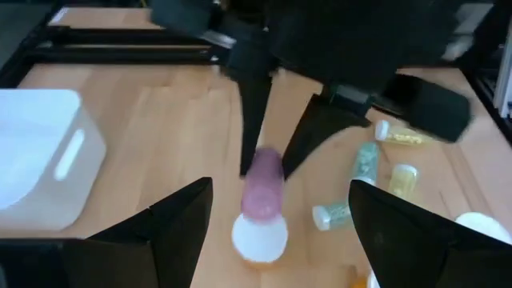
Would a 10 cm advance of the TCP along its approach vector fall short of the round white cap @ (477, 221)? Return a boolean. false
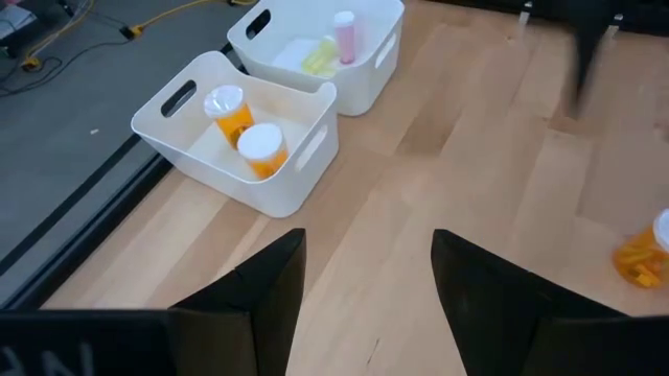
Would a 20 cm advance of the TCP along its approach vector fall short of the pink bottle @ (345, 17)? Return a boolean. true
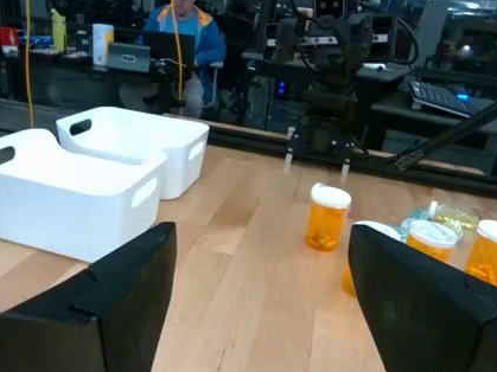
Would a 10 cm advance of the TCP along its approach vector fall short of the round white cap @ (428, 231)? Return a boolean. true
